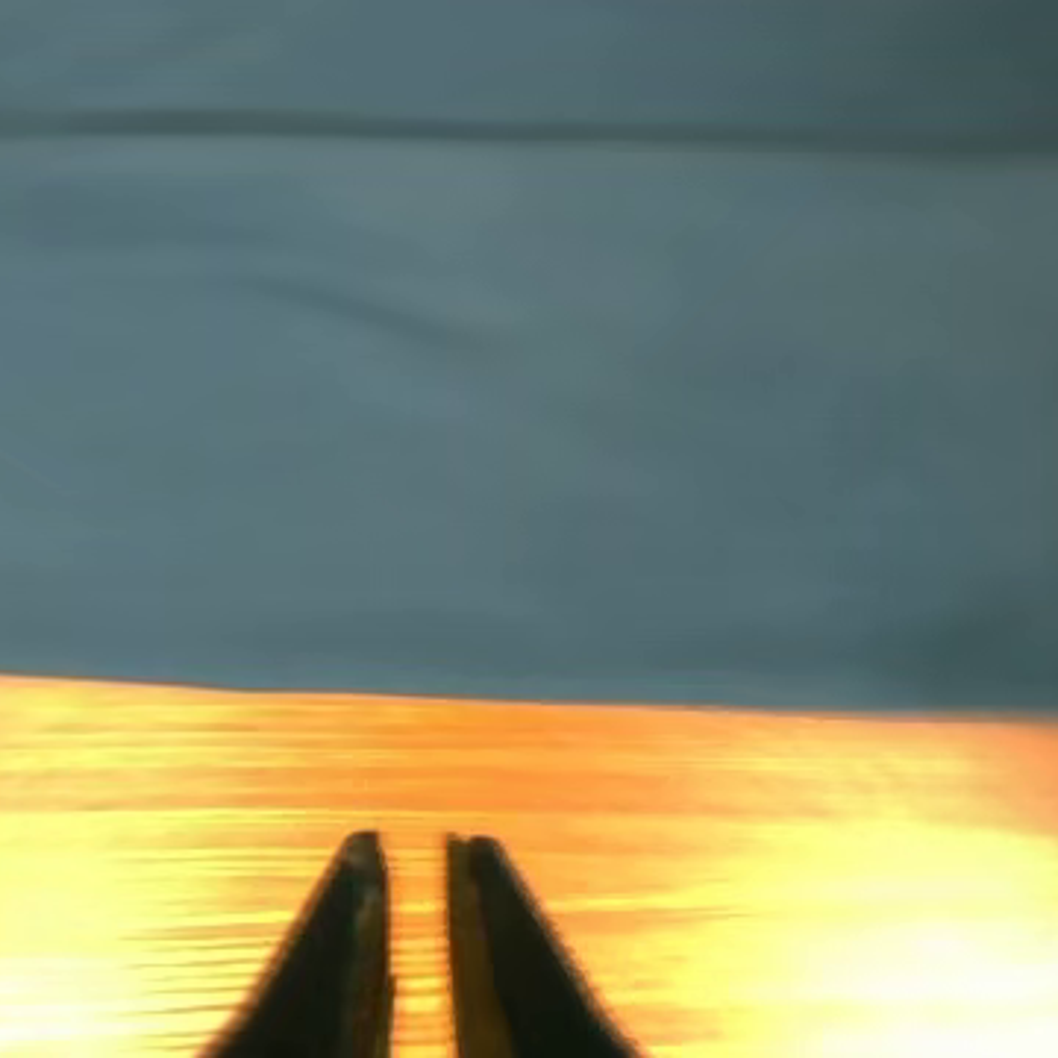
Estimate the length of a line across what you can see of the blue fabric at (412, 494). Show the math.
True span: about 16.9 cm
Opposite edges: (412, 133), (412, 692)
Apparent span = 692 - 133 = 559 px
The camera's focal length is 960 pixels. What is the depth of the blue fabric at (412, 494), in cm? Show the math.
Distance = focal length * true span / apparent span = 960 * 16.9 / 559 = 29.0 cm
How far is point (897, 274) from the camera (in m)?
0.289
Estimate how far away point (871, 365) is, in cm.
29.1
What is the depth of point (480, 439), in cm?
29.0
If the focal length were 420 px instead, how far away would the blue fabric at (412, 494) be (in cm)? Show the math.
Distance = focal length * true span / apparent span = 420 * 16.9 / 559 = 12.7 cm
